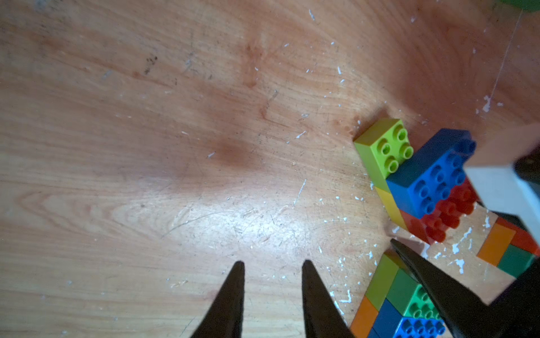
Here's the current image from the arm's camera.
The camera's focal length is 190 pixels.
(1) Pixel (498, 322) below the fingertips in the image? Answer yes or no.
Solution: yes
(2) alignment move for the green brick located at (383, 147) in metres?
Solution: 0.081 m to the right, then 0.036 m up
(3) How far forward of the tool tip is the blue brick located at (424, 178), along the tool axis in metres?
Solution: ~0.055 m
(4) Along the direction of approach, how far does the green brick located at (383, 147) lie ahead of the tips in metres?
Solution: ~0.067 m
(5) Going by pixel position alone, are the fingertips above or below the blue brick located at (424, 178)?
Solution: below
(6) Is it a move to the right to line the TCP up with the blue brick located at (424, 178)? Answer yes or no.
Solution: yes
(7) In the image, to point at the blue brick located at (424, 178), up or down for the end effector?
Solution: up
